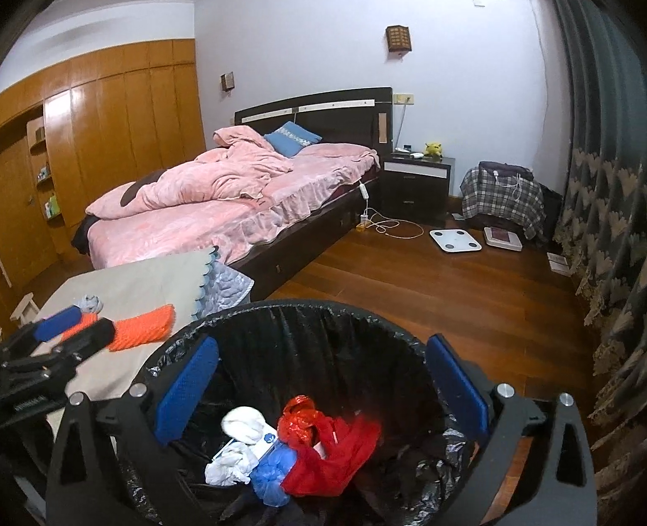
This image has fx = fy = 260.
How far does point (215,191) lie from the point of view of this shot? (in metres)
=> 1.073m
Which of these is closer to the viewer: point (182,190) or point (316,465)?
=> point (316,465)
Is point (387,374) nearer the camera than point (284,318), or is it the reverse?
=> point (387,374)
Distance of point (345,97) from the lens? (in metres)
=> 1.877m
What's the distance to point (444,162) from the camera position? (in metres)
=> 1.476m
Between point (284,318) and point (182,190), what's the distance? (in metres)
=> 1.056m
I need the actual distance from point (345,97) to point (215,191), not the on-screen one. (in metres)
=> 1.529m
